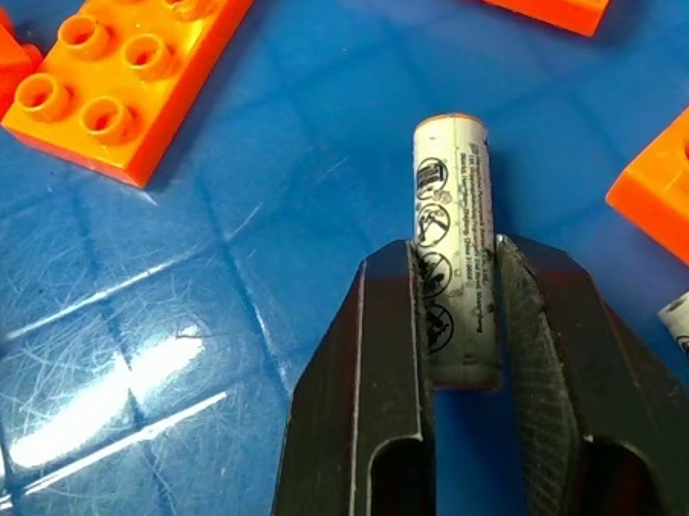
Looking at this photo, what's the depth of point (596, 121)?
Somewhere near 0.11 m.
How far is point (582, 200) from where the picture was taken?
About 0.11 m from the camera.
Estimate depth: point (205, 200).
0.12 m.
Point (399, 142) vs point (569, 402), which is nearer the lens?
Should be point (569, 402).
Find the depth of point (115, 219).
I'd estimate 0.12 m.
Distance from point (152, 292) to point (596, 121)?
Approximately 0.09 m.
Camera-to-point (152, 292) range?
I'd estimate 0.12 m.
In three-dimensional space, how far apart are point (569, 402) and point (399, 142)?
The distance is about 0.07 m.
